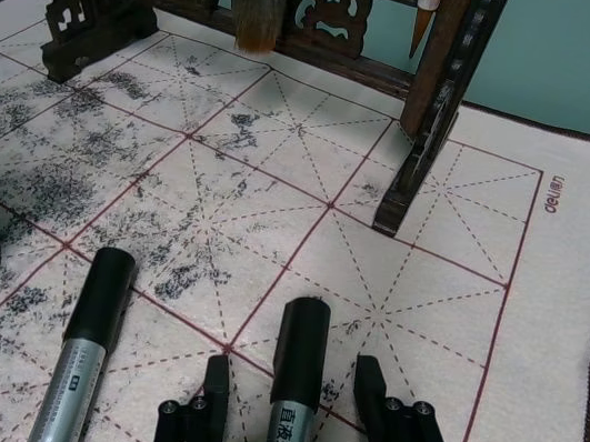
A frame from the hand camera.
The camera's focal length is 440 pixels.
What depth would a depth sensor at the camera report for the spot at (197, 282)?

20.7cm

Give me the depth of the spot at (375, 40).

30.7cm

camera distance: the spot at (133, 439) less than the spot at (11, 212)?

yes

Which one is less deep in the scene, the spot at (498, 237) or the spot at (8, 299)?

the spot at (8, 299)

